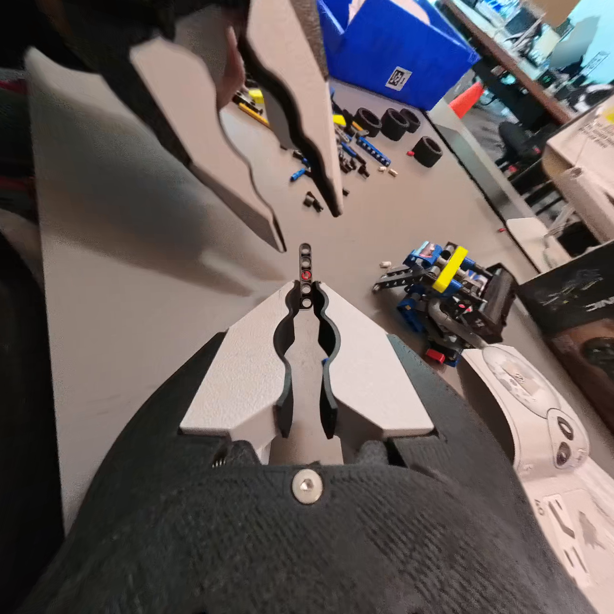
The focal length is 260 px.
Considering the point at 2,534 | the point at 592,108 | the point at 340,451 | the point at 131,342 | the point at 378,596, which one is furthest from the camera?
the point at 592,108

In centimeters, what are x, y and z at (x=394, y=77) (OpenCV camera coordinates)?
(15.1, -39.7, 44.6)

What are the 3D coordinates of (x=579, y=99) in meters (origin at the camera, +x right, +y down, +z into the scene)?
(1.422, -1.082, 1.344)

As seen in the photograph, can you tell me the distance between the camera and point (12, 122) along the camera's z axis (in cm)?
19.6

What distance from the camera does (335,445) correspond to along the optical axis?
0.160 m

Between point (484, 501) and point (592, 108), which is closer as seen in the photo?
point (484, 501)

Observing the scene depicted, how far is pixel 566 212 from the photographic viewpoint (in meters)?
0.407

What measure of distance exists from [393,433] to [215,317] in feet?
0.431

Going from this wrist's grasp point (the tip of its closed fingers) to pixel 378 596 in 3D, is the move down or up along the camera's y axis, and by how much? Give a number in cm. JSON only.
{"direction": "down", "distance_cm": 5.7}

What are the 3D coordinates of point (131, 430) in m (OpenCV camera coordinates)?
(-0.043, 0.030, 0.063)

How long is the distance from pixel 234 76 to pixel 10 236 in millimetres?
169

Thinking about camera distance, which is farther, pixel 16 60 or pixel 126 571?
pixel 16 60

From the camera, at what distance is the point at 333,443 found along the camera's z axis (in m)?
0.161

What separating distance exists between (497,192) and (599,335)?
341 millimetres

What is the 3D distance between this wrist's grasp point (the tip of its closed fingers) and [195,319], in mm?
73

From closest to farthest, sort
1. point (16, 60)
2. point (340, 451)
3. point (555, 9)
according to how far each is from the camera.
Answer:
point (340, 451) → point (16, 60) → point (555, 9)

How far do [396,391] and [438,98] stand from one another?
670mm

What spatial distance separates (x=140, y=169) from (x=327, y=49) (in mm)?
385

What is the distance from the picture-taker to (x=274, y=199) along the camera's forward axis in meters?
0.236

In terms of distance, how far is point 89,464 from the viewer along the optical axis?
112 mm

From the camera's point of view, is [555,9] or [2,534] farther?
[555,9]

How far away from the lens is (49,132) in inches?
6.81

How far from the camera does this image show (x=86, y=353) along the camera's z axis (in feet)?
0.424

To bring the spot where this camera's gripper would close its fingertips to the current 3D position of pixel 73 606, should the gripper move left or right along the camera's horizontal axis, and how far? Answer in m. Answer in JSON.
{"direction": "left", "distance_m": 0.033}

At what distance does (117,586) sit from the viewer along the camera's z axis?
0.038 m

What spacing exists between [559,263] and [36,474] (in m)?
0.656

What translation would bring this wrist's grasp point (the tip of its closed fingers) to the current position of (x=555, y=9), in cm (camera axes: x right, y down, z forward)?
(118.9, -141.1, 108.1)
